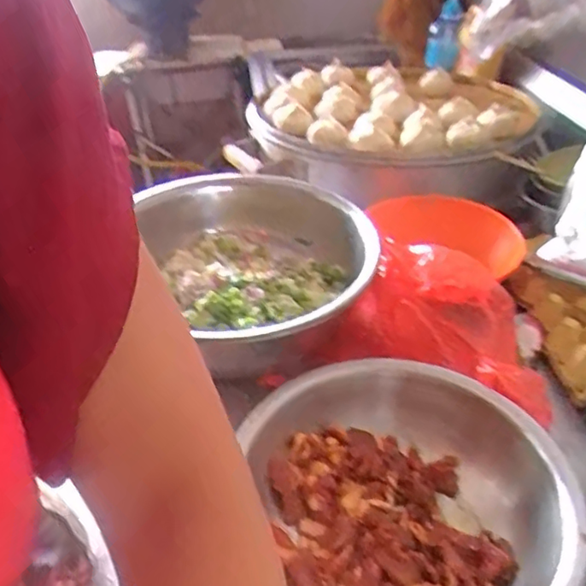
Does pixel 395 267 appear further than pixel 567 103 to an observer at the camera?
No

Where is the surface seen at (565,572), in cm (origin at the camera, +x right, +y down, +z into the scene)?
(19.3, 19.7, 40.9)

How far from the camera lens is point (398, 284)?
68.5 cm

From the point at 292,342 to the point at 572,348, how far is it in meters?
0.324

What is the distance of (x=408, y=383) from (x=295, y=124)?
2.095ft

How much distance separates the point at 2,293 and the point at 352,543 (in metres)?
0.410

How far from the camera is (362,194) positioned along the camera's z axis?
3.024 feet

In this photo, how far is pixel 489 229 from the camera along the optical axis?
0.782m

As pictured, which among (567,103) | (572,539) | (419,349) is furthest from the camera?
(567,103)

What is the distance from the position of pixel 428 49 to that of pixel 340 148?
67.8 cm

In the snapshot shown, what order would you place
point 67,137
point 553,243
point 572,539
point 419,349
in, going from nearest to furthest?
point 67,137 → point 572,539 → point 419,349 → point 553,243

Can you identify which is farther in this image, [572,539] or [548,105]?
[548,105]

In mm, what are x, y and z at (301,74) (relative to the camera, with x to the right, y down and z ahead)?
(20, -479, 1273)

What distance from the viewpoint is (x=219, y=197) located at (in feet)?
2.877

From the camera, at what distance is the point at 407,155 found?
960 mm

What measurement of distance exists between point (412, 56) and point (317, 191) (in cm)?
92.1

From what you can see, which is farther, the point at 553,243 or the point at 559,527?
the point at 553,243

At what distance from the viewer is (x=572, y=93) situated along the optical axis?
3.406 feet

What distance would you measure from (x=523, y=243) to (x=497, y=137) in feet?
1.146

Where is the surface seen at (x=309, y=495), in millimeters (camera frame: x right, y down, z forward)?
(15, 188, 538)

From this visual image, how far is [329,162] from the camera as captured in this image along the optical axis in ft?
3.189

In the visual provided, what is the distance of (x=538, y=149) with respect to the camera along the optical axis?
957mm

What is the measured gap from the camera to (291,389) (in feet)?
1.825
